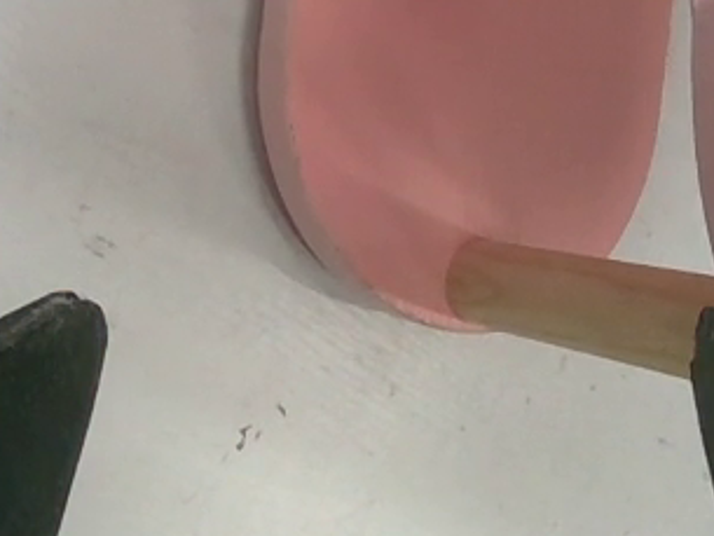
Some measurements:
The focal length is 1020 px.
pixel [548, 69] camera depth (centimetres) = 36.9
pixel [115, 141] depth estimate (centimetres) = 30.6
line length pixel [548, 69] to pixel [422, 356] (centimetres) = 11.8
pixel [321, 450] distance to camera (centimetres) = 36.5
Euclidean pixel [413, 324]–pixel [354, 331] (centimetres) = 2.7
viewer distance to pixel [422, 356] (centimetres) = 38.6
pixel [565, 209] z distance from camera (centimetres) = 38.2
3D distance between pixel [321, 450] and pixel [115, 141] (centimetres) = 13.2
